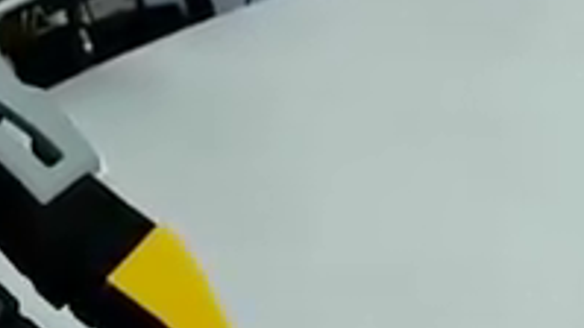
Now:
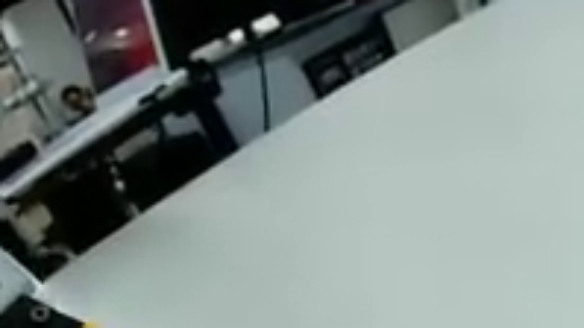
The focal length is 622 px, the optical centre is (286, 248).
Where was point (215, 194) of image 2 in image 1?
[191, 53]
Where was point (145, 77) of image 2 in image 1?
out of view
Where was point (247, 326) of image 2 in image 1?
[206, 179]
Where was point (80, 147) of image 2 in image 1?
out of view
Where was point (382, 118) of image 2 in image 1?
[376, 11]
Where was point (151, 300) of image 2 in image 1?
[107, 143]
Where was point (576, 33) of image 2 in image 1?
out of view
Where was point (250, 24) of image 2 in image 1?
out of view
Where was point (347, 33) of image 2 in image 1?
out of view
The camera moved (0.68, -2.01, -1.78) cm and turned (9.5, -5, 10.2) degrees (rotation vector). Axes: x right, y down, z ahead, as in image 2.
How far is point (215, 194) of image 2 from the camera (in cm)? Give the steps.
Same point in image 1: (191, 53)
Lens distortion: too large to triangulate
Estimated depth ~ 62.0 cm
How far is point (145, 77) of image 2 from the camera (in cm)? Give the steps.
Same point in image 1: out of view, so can't triangulate
Estimated depth ~ 73.2 cm
